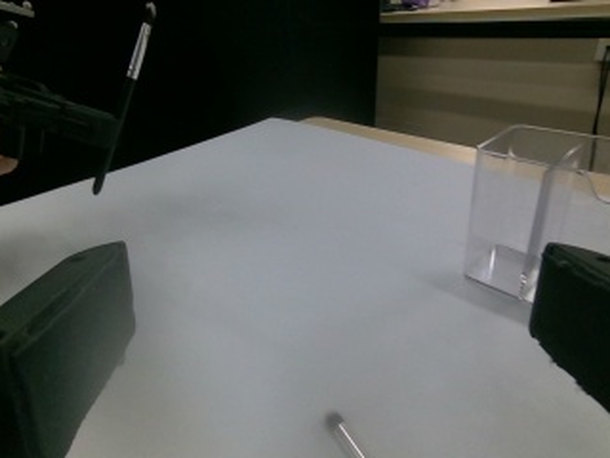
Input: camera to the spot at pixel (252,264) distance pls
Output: 0.351 m.
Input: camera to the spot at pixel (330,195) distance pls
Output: 0.451 m.
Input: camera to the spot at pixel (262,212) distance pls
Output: 0.431 m.
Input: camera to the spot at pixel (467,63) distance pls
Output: 1.517 m.
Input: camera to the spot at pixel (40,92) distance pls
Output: 0.321 m.
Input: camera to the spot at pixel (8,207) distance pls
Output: 0.507 m.
